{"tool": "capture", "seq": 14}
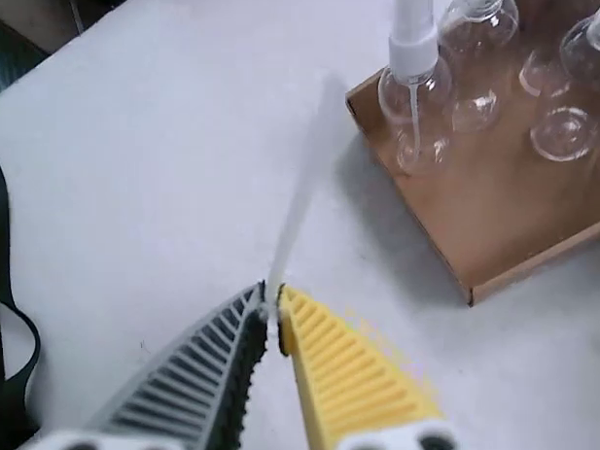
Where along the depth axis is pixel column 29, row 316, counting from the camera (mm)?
398 mm
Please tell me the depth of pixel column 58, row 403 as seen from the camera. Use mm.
364 mm
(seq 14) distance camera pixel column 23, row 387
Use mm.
364 mm
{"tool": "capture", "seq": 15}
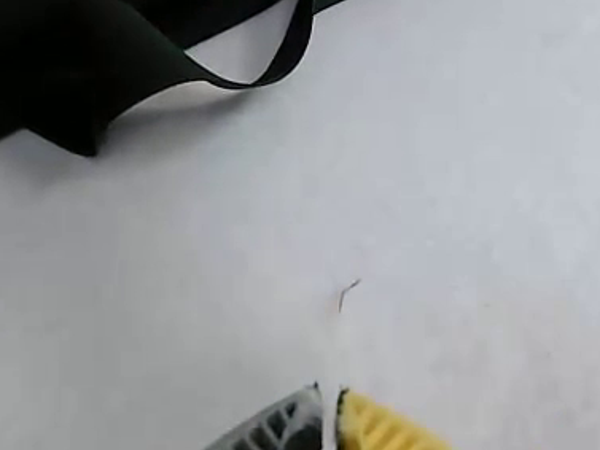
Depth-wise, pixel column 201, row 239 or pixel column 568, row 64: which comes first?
Pixel column 201, row 239
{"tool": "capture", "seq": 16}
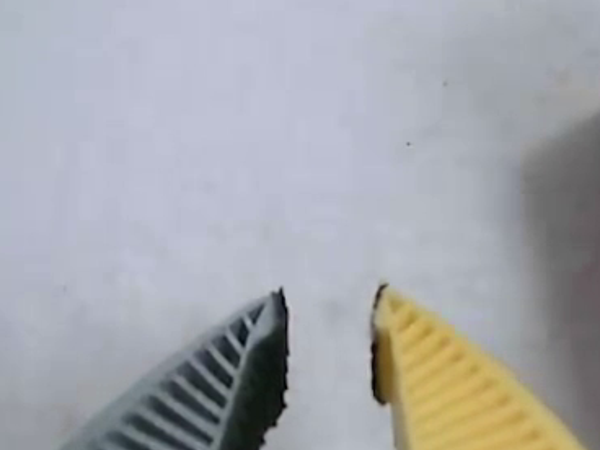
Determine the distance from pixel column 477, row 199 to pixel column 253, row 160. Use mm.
76 mm
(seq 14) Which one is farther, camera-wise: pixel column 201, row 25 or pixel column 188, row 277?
Pixel column 201, row 25
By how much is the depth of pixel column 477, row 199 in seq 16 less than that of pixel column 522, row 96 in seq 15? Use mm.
80 mm
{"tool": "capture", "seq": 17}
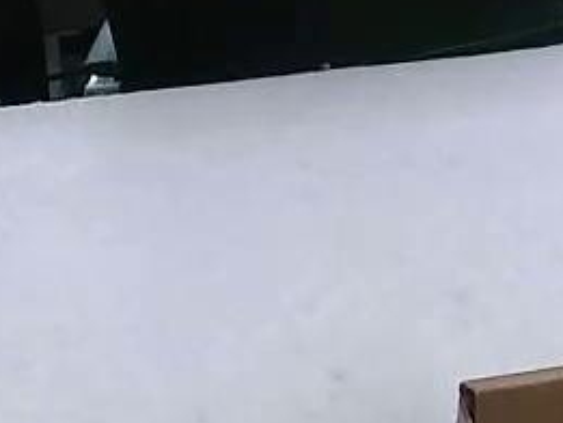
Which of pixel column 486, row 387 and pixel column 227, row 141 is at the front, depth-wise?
Pixel column 486, row 387
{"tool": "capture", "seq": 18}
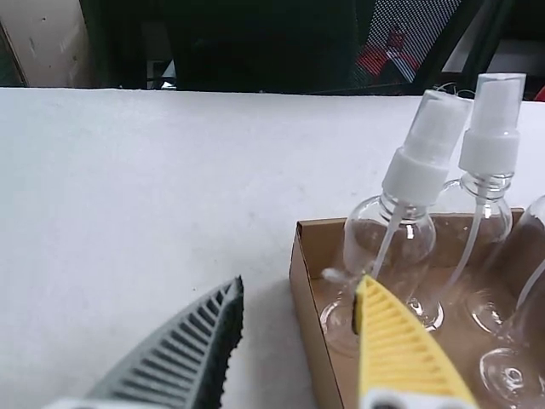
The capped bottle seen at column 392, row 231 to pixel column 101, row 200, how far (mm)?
240 mm
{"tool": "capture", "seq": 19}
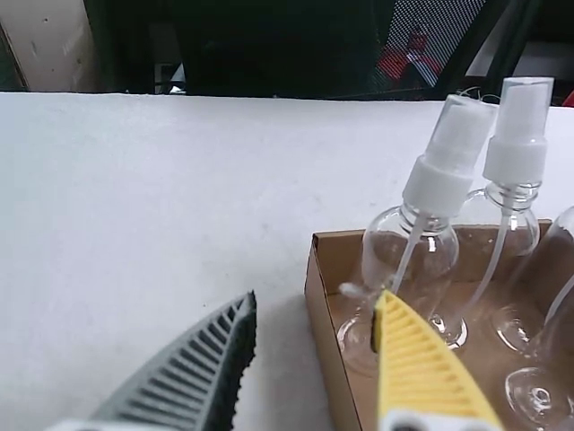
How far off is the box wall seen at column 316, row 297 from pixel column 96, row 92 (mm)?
1249 mm
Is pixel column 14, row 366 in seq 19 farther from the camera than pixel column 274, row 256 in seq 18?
Nope
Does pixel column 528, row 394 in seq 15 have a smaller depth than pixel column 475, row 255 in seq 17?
Yep
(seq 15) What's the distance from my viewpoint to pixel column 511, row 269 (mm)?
248 mm
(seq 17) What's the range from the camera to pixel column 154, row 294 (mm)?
349 mm
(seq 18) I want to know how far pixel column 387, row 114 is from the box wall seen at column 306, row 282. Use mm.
290 mm
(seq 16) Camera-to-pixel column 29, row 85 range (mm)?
286 mm
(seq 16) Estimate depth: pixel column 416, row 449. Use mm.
91 mm
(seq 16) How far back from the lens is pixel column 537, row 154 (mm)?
227 mm
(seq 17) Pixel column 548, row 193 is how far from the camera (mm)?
376 mm
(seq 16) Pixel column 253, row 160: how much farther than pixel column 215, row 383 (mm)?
142 mm
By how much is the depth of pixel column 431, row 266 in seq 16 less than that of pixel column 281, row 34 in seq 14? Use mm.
176 mm
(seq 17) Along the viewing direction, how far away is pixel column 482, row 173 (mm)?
391 mm
